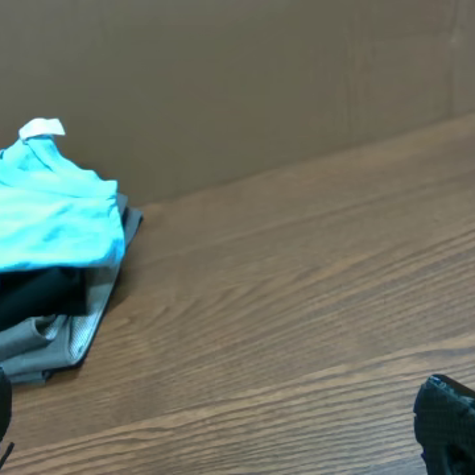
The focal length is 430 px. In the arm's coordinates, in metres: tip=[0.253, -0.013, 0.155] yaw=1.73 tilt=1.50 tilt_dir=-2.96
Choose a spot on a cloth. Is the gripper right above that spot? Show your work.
Cloth: pixel (20, 215)
Going straight down, the gripper lands: below the picture
Offset right in the picture ~ -0.197 m
Offset up in the picture ~ 0.278 m
Picture right, in the arm's axes = (cos(yaw), sin(yaw)) = (cos(1.73), sin(1.73)) = (-0.159, 0.987)
Picture up, in the arm's axes = (-sin(yaw), cos(yaw)) = (-0.987, -0.159)
Move = offset right * picture right + offset up * picture up = -0.197 * (-0.159, 0.987) + 0.278 * (-0.987, -0.159) = (-0.243, -0.239) m
New position = tip + move = (0.253, -0.013) + (-0.243, -0.239) = (0.010, -0.252) m
Length of the move = sqrt((-0.243)**2 + (-0.239)**2) = 0.341 m
Lined up (within 0.02 m)? 0.341 >= 0.02, so no
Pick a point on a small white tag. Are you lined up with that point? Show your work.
Small white tag: pixel (40, 126)
Going straight down, the gripper lands: below the picture
Offset right in the picture ~ -0.197 m
Offset up in the picture ~ 0.389 m
Picture right, in the arm's axes = (cos(yaw), sin(yaw)) = (cos(1.73), sin(1.73)) = (-0.159, 0.987)
Picture up, in the arm's axes = (-sin(yaw), cos(yaw)) = (-0.987, -0.159)
Move = offset right * picture right + offset up * picture up = -0.197 * (-0.159, 0.987) + 0.389 * (-0.987, -0.159) = (-0.353, -0.256) m
New position = tip + move = (0.253, -0.013) + (-0.353, -0.256) = (-0.100, -0.269) m
Length of the move = sqrt((-0.353)**2 + (-0.256)**2) = 0.436 m
Lined up (within 0.02 m)? 0.436 >= 0.02, so no
